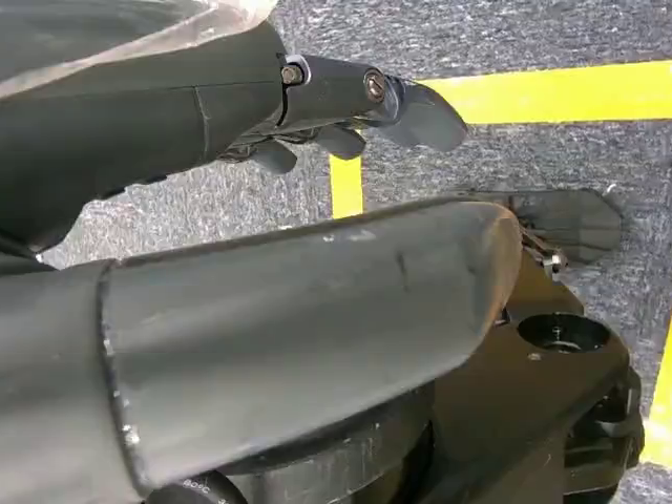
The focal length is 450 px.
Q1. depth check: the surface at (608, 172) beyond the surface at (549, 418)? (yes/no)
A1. Yes.

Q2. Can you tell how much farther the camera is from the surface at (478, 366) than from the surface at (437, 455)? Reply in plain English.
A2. From the camera, the surface at (478, 366) is more distant than the surface at (437, 455) by 5.0 centimeters.

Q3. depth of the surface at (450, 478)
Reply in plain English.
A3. The distance between the camera and the surface at (450, 478) comes out to 14.8 centimeters.

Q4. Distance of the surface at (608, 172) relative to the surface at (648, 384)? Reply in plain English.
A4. A straight line from the surface at (648, 384) to the surface at (608, 172) would be 26.1 centimeters long.

